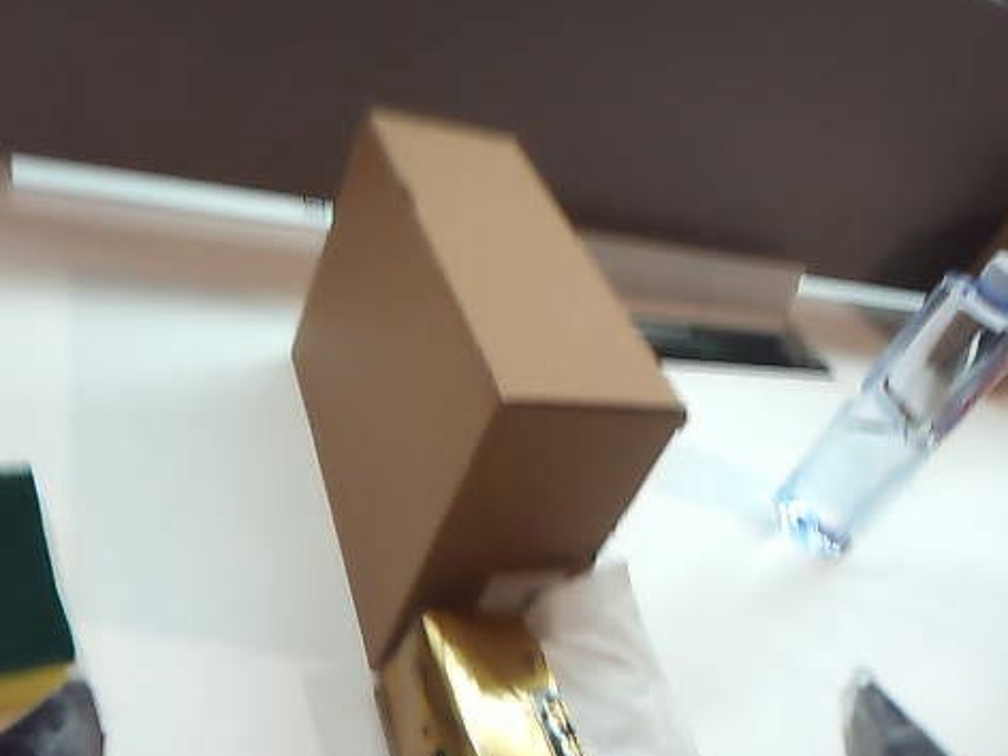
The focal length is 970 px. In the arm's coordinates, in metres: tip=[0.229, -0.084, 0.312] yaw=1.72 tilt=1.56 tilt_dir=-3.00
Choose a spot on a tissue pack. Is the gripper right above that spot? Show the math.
Tissue pack: at (494, 731)
Going straight down, the gripper lands: below the image
Gap right in the image ≈ 0.069 m
Gap up in the image ≈ 0.188 m
Image right, in the arm's axes = (cos(yaw), sin(yaw)) = (cos(1.72), sin(1.72)) = (-0.149, 0.989)
Image up, in the arm's axes = (-sin(yaw), cos(yaw)) = (-0.989, -0.149)
Move = gap right · image right + gap up · image up = 0.069 · (-0.149, 0.989) + 0.188 · (-0.989, -0.149) = (-0.196, 0.040) m
New position = tip + move = (0.229, -0.084) + (-0.196, 0.040) = (0.033, -0.044) m
Length of the move = √((-0.196)² + 0.040²) = 0.200 m
Lined up (within 0.02 m)? 0.200 ≥ 0.02, so no
